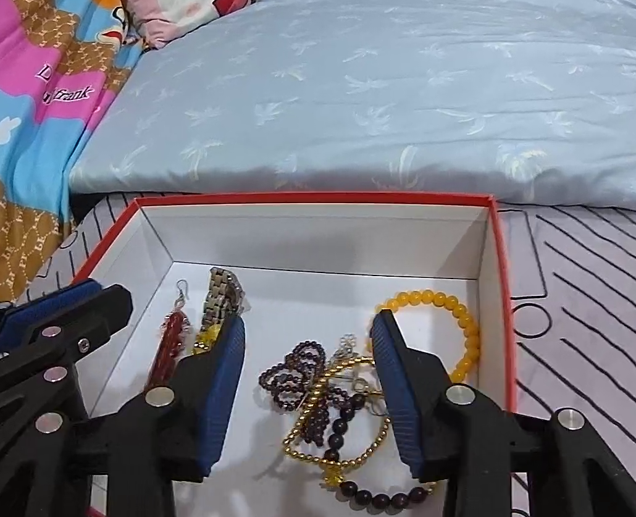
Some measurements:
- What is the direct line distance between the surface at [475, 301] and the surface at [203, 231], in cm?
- About 17.8 cm
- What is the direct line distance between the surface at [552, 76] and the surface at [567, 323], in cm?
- About 28.5 cm
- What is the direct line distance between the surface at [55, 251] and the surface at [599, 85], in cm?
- About 59.9 cm
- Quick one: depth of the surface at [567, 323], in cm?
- About 18.5 cm
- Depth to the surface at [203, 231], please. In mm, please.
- About 248 mm
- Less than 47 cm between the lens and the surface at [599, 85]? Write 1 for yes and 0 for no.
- 1
